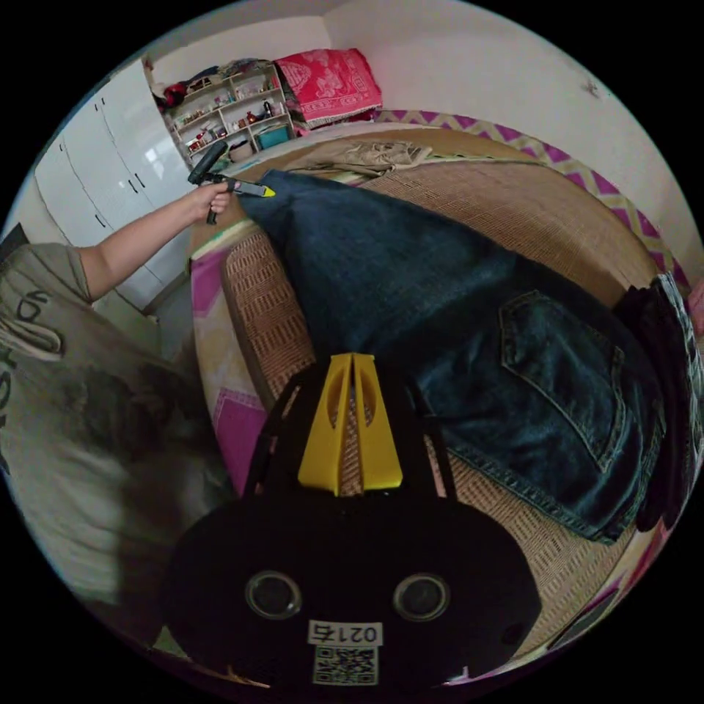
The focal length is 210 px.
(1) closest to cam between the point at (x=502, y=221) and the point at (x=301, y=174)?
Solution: point at (x=502, y=221)
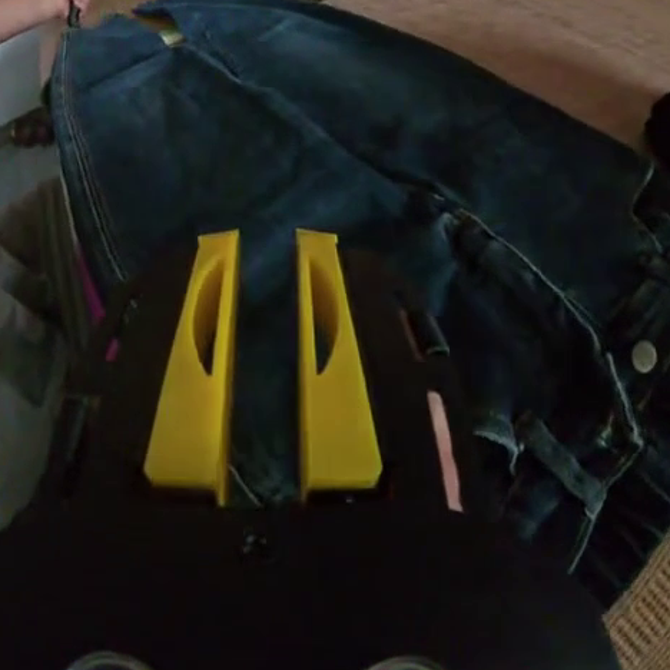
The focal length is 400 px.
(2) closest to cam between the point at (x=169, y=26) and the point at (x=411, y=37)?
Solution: point at (x=411, y=37)
